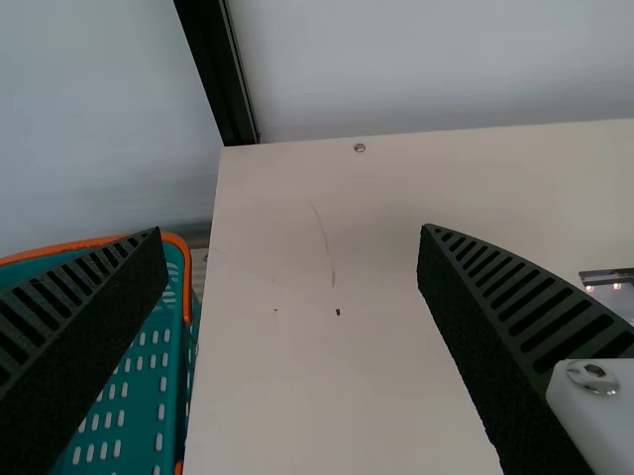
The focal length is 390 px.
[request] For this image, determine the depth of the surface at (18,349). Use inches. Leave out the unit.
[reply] 2.9
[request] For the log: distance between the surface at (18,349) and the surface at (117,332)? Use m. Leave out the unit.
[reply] 0.027
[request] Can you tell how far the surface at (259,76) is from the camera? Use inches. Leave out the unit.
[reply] 17.8
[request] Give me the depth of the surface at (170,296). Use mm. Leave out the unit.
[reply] 557
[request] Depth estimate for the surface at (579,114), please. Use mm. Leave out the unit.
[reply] 528
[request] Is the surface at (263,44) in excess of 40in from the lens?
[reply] no
